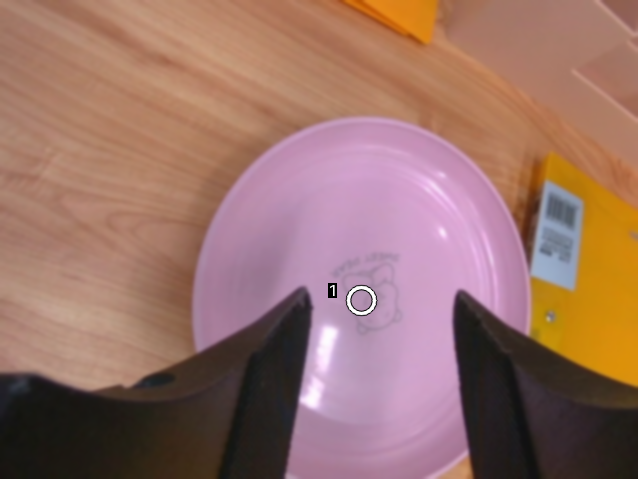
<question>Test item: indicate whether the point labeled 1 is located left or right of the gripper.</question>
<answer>Left.</answer>
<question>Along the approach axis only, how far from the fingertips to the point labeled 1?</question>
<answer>5.1 cm.</answer>
